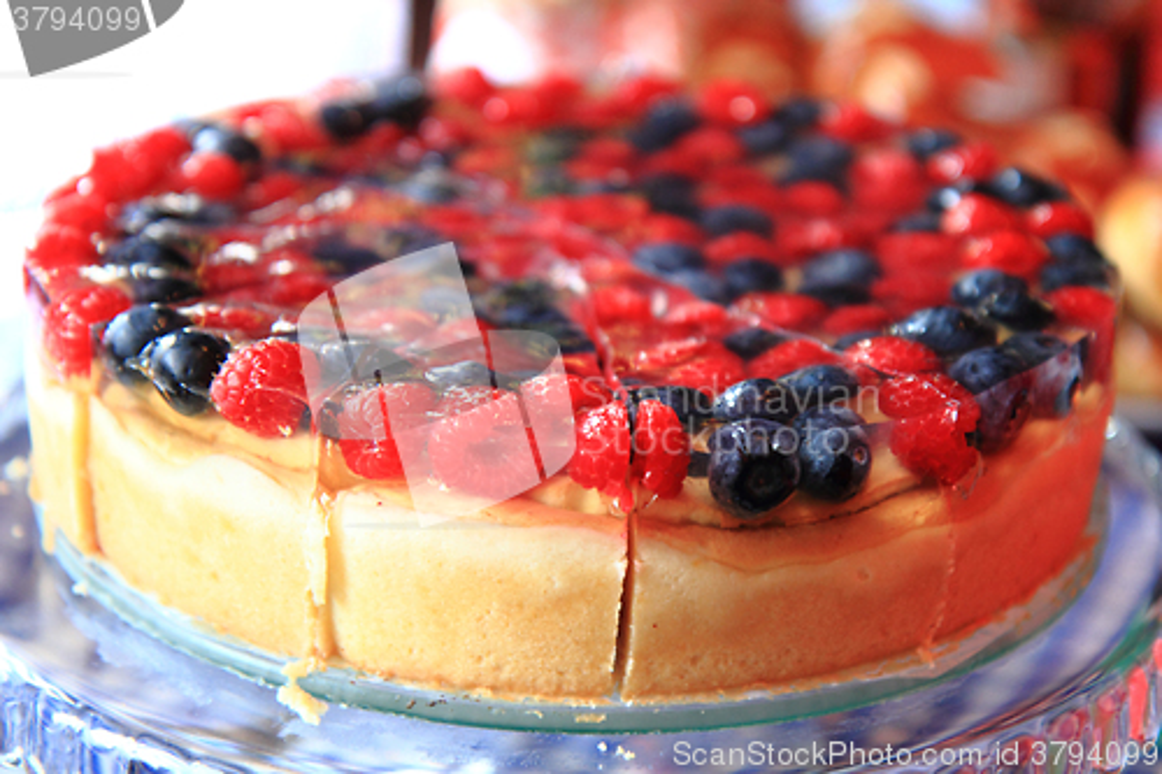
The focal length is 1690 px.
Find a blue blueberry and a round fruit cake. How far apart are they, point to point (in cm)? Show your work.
Blue blueberry: at (947, 331), depth ~ 36.2 cm
Round fruit cake: at (686, 368), depth ~ 35.3 cm
Difference across the image ~ 5.7 cm
Depth difference = 36.2 - 35.3 = 0.9 cm
Total distance = sqrt(difference across the image**2 + depth difference**2) = sqrt(5.7**2 + 0.9**2) = 5.8 cm
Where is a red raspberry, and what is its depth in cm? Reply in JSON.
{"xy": [482, 445], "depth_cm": 31.6}
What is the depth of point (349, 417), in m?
0.322
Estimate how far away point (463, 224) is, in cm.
44.0
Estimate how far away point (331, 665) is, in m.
0.336
